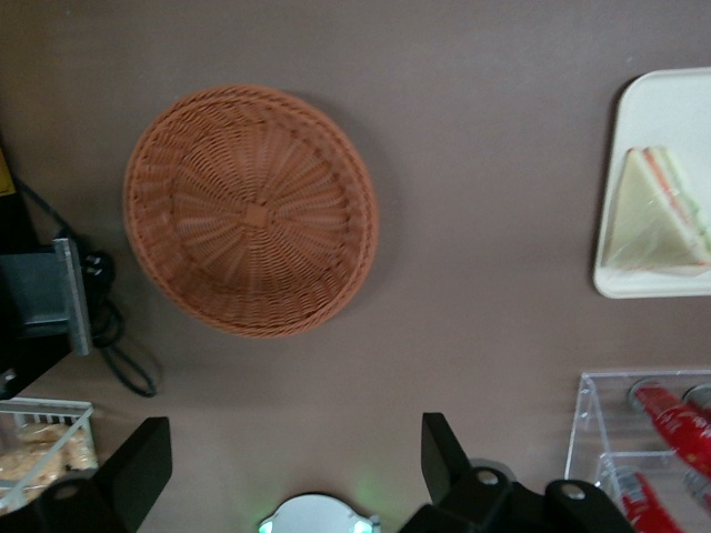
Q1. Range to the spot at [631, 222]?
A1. 51.8 centimeters

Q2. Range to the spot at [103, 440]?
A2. 68.5 centimeters

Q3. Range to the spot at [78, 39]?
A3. 47.9 centimeters

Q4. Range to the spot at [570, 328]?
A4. 57.8 centimeters

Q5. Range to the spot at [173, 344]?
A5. 61.6 centimeters

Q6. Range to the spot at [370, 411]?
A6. 64.1 centimeters

